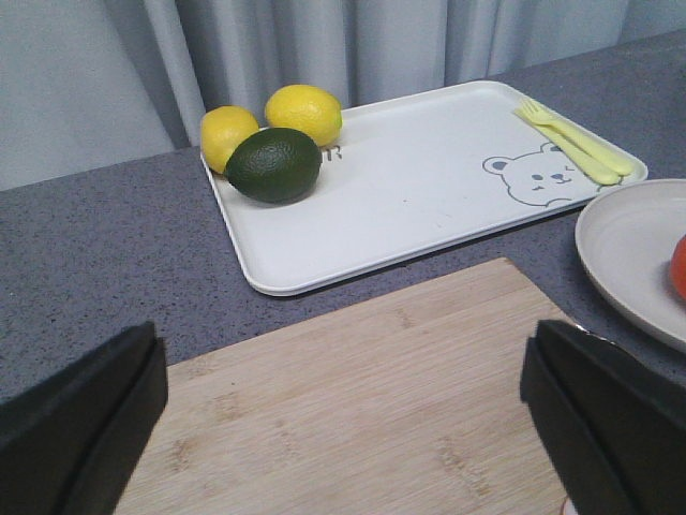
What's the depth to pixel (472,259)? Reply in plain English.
Somewhere near 417 millimeters.

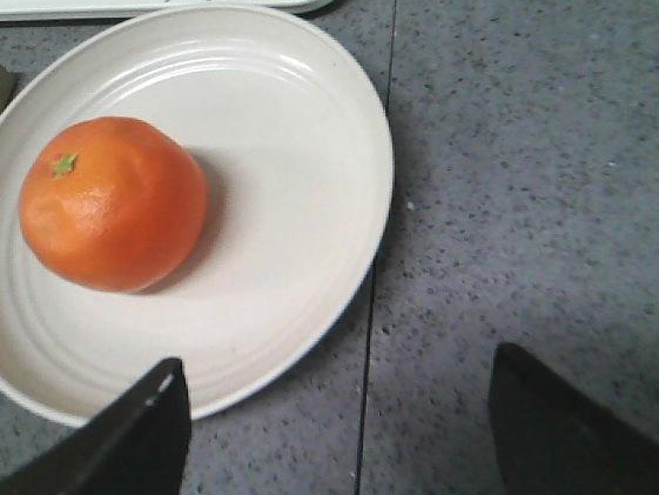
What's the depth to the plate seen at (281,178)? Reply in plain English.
Somewhere near 263 millimeters.

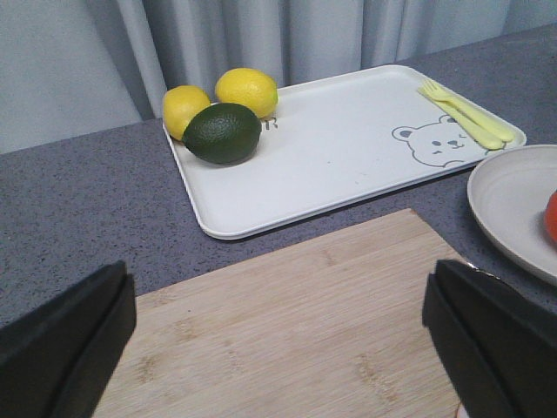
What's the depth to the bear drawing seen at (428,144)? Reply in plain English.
Somewhere near 496 millimeters.

